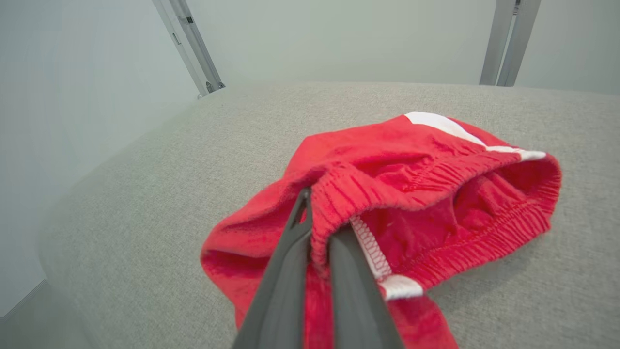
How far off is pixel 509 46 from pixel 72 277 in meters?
0.844

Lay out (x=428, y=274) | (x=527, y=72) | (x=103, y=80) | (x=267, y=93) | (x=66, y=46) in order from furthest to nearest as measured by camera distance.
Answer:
(x=103, y=80), (x=66, y=46), (x=527, y=72), (x=267, y=93), (x=428, y=274)

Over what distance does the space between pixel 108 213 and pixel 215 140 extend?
0.166 meters

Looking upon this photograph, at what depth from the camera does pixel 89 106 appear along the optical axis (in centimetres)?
65.3

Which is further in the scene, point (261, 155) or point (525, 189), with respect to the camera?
point (261, 155)

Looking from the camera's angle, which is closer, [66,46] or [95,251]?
[95,251]

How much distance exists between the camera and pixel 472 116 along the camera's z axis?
26.8 cm

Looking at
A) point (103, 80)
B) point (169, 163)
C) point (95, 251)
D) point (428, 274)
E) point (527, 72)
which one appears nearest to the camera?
point (428, 274)

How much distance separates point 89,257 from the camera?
0.264 meters

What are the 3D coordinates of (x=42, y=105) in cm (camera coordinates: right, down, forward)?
(-67.2, -17.1, 56.6)

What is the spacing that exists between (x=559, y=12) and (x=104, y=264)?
2.735 feet

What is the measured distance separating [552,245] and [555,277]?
0.023 metres

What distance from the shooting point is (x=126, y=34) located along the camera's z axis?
2.280 ft

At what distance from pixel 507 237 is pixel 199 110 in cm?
51.4

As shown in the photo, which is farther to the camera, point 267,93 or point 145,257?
point 267,93

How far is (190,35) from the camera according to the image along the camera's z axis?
2.901 ft

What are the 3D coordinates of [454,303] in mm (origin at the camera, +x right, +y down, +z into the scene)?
(88, 79, 143)

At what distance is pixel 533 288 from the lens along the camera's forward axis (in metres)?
0.138

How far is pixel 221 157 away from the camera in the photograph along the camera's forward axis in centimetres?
31.8

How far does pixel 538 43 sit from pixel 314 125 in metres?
0.540

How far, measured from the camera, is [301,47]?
757mm

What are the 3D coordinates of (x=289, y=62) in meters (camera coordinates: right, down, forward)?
(-0.069, -0.380, 0.814)

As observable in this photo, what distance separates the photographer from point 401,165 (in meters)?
0.139
